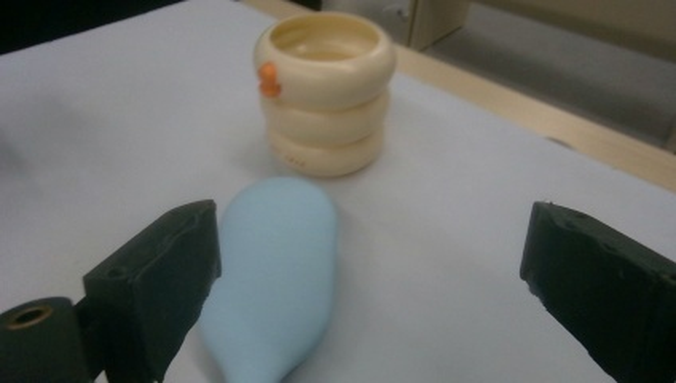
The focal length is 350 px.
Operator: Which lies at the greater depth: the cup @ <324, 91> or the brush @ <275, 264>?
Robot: The cup is the farther one.
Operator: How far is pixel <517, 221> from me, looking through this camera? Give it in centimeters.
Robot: 27.0 cm, roughly.
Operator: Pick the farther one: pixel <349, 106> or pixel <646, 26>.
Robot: That's pixel <646, 26>.
